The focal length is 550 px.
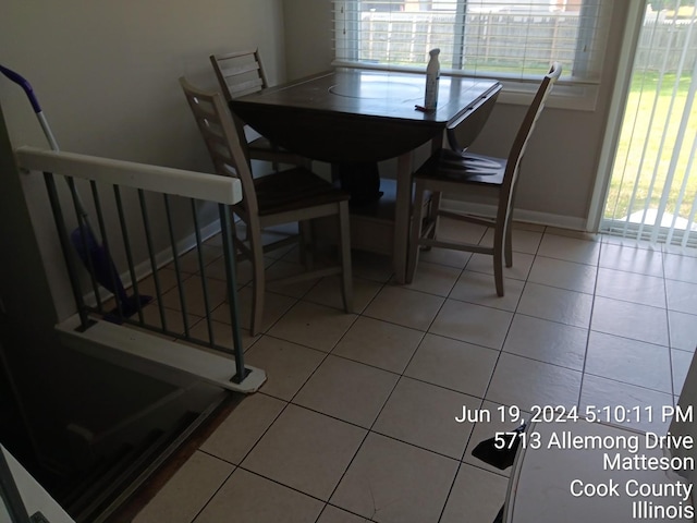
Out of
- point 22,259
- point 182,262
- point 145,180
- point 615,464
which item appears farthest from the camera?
point 182,262

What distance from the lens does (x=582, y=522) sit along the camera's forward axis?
933 millimetres

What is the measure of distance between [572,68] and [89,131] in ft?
7.80

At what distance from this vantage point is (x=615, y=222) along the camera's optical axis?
10.0 feet

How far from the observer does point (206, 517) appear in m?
1.51

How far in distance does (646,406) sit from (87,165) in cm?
204

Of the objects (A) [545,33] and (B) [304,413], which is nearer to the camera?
(B) [304,413]

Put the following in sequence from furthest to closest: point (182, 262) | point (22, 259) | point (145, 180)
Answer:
1. point (182, 262)
2. point (22, 259)
3. point (145, 180)

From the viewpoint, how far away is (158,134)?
8.54 feet

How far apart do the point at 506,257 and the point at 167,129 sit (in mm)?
1775

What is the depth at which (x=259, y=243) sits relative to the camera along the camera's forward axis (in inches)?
84.0

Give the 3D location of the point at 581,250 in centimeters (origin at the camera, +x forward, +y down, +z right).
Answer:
(292, -6, 123)

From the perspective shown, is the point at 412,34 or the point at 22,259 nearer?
the point at 22,259

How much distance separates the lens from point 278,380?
6.56 feet

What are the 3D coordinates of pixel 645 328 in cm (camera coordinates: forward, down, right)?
(227, 28, 122)

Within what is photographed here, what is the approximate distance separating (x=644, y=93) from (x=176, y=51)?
89.7 inches

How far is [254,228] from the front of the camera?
2.09 meters

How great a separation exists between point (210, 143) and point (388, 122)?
684 millimetres

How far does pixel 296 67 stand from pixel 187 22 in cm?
100

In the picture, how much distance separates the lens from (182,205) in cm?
285

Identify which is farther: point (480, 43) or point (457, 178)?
point (480, 43)

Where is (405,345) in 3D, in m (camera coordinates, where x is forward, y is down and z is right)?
(2.18, 0.33, 0.23)

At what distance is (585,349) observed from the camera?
214 centimetres
